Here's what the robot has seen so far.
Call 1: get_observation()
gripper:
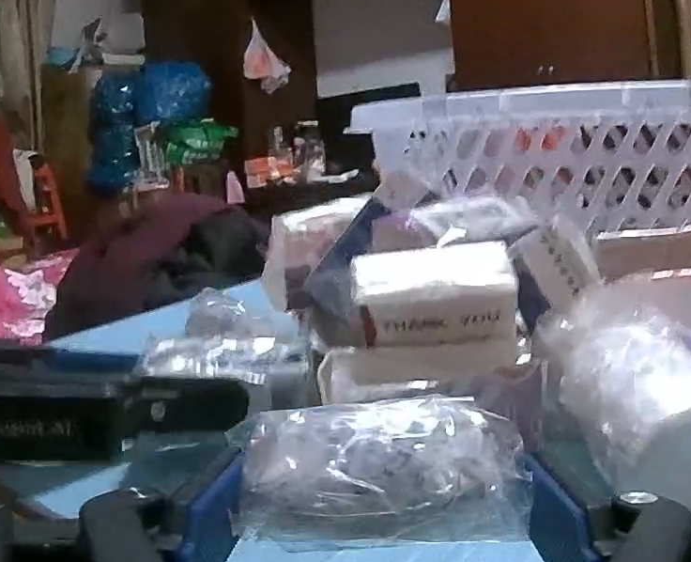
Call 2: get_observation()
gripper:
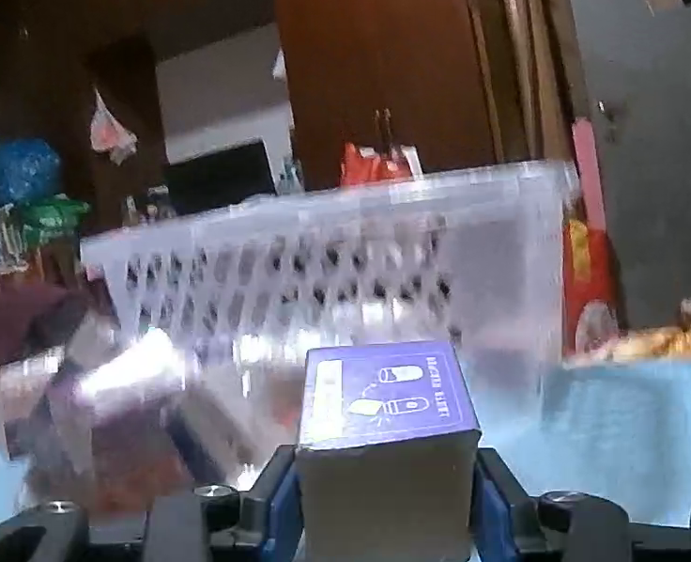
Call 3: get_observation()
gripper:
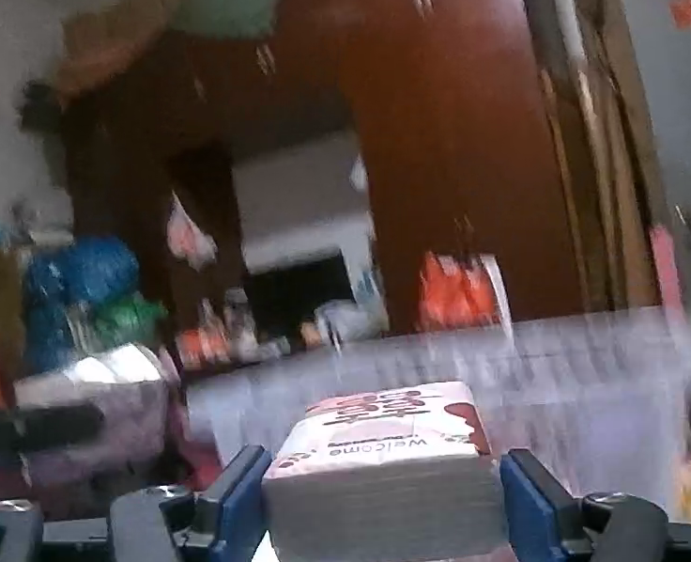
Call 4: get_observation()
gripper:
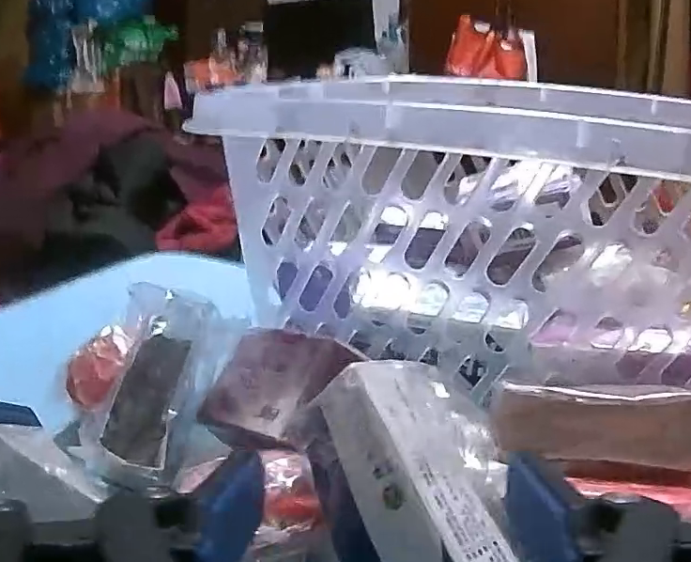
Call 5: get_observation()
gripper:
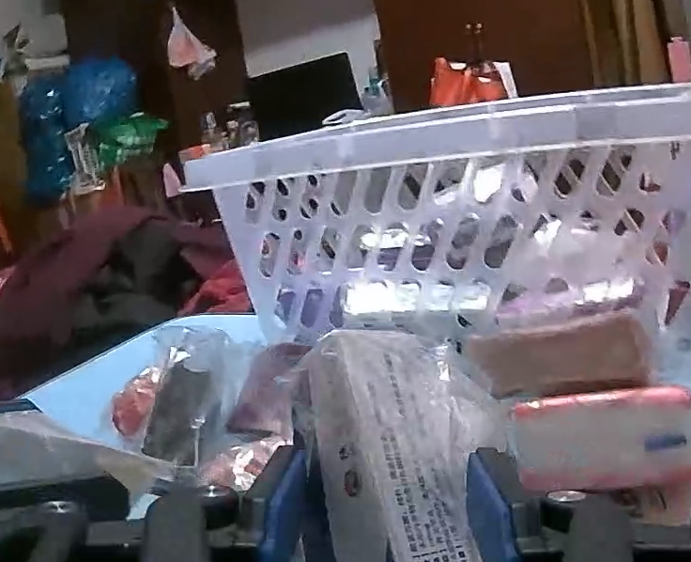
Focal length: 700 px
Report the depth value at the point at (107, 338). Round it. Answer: I'd estimate 3 feet.
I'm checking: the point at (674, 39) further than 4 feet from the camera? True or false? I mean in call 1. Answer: True
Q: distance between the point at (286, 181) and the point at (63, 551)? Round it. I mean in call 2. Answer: Looks like 10 feet.
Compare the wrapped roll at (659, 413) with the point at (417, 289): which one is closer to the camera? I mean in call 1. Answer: The wrapped roll at (659, 413), it seems.
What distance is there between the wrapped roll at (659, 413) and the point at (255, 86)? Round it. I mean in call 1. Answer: Roughly 11 feet.
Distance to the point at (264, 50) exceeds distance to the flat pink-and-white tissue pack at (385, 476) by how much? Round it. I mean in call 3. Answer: That's about 9 feet.
